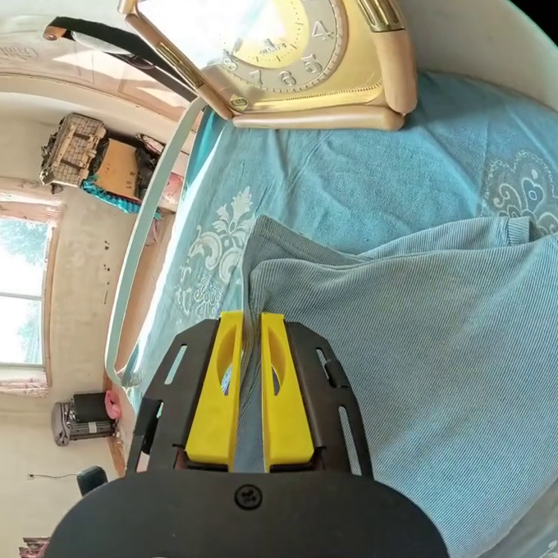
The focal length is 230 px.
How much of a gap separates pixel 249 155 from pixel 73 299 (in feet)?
13.288

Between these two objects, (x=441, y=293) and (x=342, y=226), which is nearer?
(x=441, y=293)

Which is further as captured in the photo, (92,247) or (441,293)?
(92,247)

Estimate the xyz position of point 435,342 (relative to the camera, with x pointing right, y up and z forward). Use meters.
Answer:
(0.201, -0.071, 0.248)

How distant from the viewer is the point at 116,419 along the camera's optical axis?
11.035 feet

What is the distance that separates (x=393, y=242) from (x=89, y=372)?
541.6 cm

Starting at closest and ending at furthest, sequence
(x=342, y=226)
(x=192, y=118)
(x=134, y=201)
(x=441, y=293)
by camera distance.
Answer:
1. (x=441, y=293)
2. (x=342, y=226)
3. (x=192, y=118)
4. (x=134, y=201)

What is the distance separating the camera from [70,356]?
3023mm

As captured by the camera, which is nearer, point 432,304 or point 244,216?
point 432,304

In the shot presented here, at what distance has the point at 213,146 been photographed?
2.305ft

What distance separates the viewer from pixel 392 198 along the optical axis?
32.4 centimetres

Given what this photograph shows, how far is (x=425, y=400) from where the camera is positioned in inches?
9.38

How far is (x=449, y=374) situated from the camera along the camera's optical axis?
0.755 ft

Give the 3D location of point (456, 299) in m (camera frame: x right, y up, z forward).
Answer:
(0.225, -0.016, 0.242)

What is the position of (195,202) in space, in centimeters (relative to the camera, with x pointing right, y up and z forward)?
(-26.6, 26.0, 71.0)

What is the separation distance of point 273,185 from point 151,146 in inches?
92.54

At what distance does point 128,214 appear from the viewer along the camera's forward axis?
9.837 feet

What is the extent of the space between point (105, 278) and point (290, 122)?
3.965 metres

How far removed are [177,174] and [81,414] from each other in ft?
15.885

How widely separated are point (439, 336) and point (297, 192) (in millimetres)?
354

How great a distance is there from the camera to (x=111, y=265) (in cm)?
314.3

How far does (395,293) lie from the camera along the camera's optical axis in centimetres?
28.1

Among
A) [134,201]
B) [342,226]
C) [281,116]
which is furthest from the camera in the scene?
[134,201]
